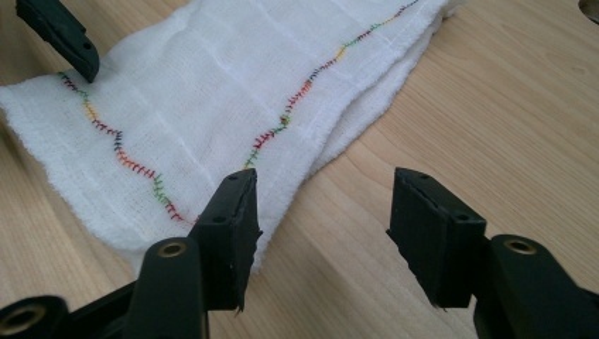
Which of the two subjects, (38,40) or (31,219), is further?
(38,40)

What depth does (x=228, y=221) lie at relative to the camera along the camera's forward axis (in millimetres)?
70

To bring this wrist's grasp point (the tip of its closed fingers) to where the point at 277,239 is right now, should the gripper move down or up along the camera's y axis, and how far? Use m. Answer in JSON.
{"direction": "down", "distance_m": 0.025}

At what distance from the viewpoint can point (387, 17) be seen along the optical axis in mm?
209

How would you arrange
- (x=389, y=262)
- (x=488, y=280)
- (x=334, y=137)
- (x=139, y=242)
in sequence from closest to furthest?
(x=488, y=280) → (x=139, y=242) → (x=389, y=262) → (x=334, y=137)

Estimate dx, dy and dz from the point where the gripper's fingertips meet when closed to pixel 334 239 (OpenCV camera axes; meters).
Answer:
(0.007, 0.025, 0.027)

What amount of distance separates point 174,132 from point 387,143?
4.36 inches

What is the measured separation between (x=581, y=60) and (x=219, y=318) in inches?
11.74

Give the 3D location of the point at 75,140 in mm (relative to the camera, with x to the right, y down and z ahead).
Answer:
(-100, -13, 136)

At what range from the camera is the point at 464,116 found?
7.31 inches

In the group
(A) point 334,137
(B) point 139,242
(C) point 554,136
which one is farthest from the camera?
(C) point 554,136

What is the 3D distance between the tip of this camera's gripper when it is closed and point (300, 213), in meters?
0.035

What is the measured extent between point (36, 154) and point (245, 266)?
113 millimetres

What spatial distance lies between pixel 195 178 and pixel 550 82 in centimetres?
24.0

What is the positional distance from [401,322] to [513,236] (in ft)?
0.245

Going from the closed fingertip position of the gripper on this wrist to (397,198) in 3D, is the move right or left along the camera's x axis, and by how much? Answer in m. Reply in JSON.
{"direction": "right", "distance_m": 0.022}

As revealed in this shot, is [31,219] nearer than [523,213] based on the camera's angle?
Yes

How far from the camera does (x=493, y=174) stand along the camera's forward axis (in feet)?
0.547

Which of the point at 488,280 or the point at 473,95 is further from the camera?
the point at 473,95

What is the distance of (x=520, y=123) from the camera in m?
0.188

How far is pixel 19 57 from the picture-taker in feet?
0.561

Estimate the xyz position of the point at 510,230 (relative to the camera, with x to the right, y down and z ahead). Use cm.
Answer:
(10.5, 3.1, 15.1)

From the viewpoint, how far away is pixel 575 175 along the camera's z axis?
172 mm

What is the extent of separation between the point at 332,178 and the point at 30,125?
0.139 m

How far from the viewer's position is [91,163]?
132mm

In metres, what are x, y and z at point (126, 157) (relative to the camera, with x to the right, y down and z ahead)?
(-0.076, -0.005, 0.135)

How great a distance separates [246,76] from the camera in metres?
0.165
